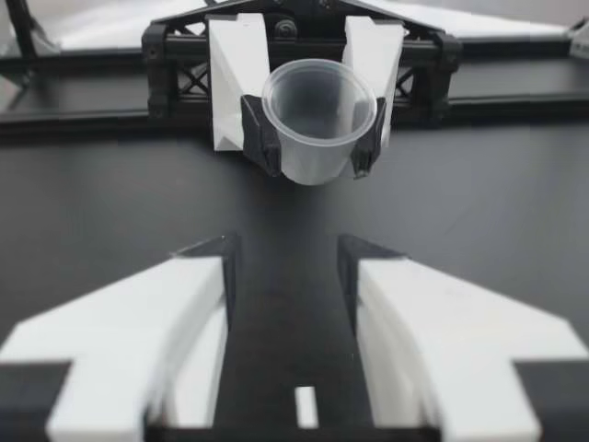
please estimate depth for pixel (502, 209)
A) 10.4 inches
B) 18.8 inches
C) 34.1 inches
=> B
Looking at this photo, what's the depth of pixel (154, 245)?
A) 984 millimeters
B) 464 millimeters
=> B
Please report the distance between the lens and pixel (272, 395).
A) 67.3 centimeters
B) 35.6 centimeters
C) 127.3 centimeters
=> B
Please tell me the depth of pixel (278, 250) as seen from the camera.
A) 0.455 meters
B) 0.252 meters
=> A
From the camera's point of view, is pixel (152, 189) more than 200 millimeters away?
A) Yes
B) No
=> A
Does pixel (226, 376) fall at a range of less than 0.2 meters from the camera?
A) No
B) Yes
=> A
